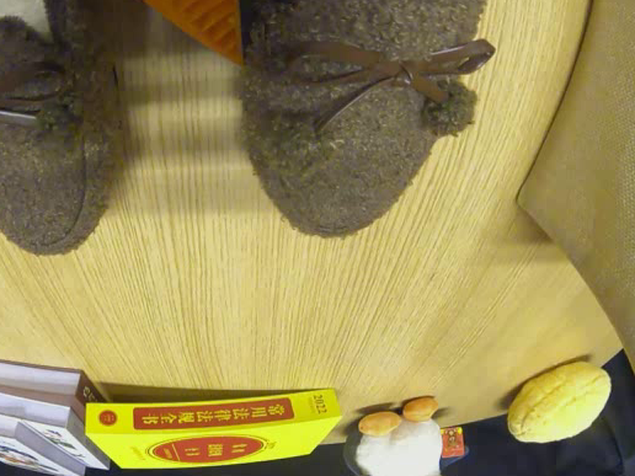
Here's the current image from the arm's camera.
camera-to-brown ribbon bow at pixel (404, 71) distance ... 0.109 meters
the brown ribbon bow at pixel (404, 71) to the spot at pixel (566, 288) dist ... 0.363 meters
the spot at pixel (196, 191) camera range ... 0.220 meters
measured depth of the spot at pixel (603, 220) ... 0.176 meters
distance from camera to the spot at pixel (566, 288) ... 0.360 meters
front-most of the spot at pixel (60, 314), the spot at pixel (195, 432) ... the spot at pixel (60, 314)
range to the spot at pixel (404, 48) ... 0.101 meters
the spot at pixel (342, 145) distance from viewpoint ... 0.132 meters
